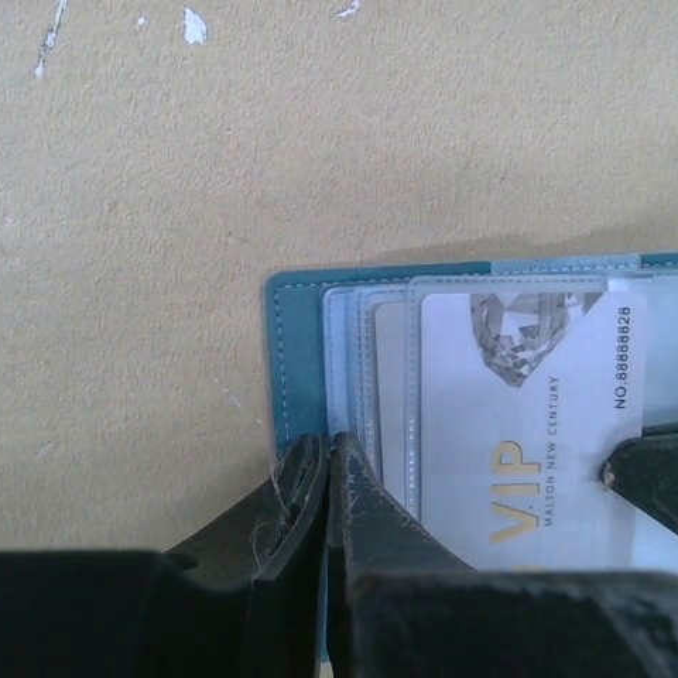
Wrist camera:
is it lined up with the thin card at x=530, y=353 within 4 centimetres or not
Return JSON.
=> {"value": false}
